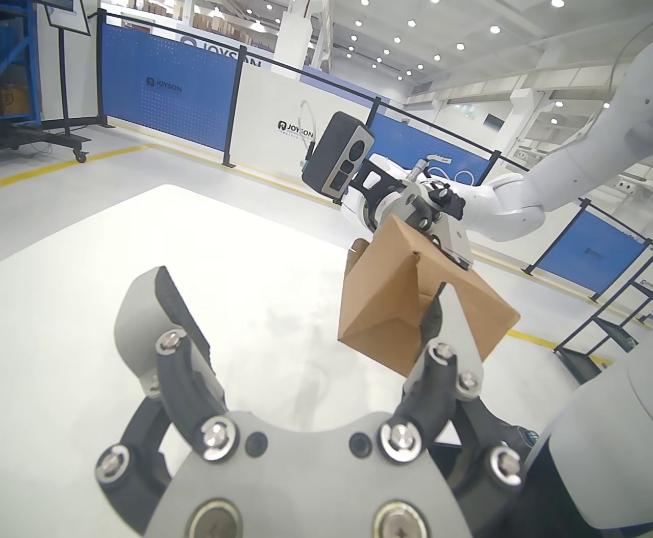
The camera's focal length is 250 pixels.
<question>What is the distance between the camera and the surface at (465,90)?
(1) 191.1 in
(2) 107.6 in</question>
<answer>1</answer>
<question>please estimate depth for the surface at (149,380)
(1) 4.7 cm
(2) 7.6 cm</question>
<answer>2</answer>
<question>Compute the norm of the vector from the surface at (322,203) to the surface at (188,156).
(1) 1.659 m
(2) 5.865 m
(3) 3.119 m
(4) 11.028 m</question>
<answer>1</answer>
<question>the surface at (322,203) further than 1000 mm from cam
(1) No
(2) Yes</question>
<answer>2</answer>
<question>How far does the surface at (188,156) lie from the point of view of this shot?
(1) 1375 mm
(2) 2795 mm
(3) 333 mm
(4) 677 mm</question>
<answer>2</answer>
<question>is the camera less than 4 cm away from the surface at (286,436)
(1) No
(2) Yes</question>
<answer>1</answer>
